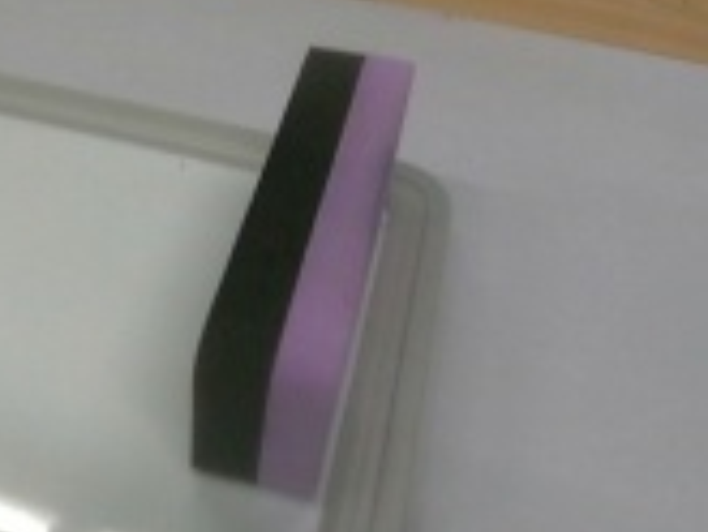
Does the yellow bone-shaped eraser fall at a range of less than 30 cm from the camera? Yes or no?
I can't spot any yellow bone-shaped eraser.
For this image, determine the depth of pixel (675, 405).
26.1 cm.
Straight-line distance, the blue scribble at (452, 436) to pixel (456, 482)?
I can't find the blue scribble in this picture.
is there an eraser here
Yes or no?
Yes.
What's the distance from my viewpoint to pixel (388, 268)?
26.3 cm.
